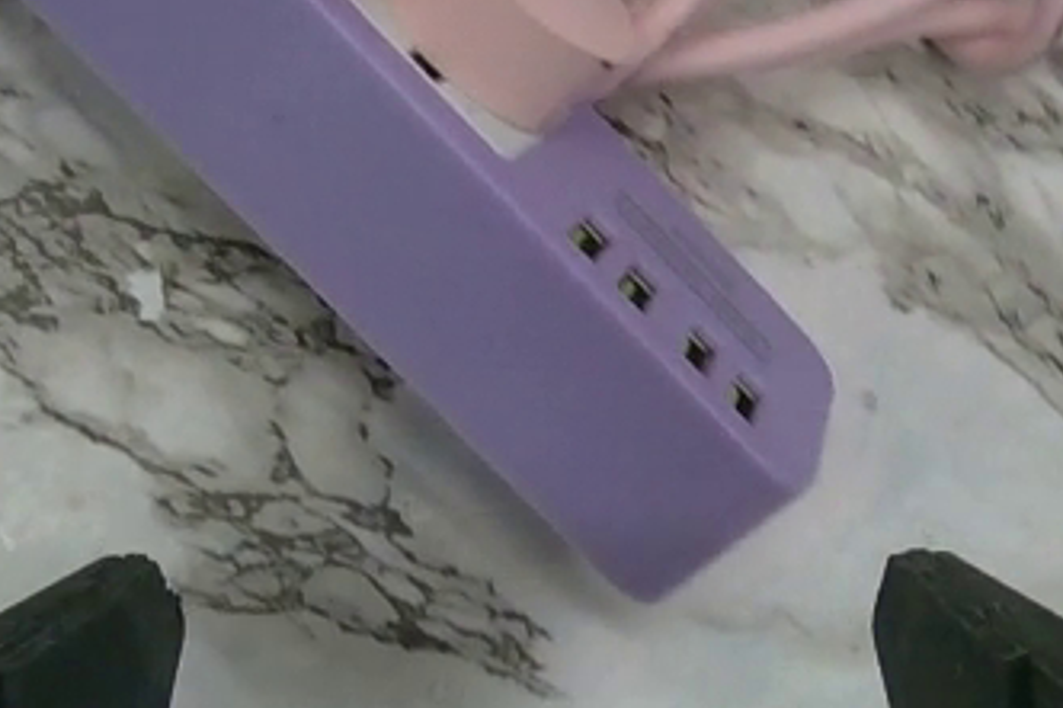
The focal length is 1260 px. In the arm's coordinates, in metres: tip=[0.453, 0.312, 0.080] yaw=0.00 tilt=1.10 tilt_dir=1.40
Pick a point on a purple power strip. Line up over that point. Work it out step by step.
Purple power strip: pixel (549, 296)
Where the gripper would land: (421, 611)
Gap right in the image ~ 0.005 m
Gap up in the image ~ 0.038 m
Image right, in the arm's axes = (cos(yaw), sin(yaw)) = (cos(0.00), sin(0.00)) = (1.000, 0.000)
Image up, in the arm's axes = (-sin(yaw), cos(yaw)) = (0.000, 1.000)
Move = gap right * image right + gap up * image up = 0.005 * (1.000, 0.000) + 0.038 * (0.000, 1.000) = (0.005, 0.038) m
Target = tip + move = (0.453, 0.312) + (0.005, 0.038) = (0.458, 0.350) m
Distance to move = sqrt(0.005**2 + 0.038**2) = 0.038 m
Lined up to begin with (within 0.02 m)? 0.038 >= 0.02, so no
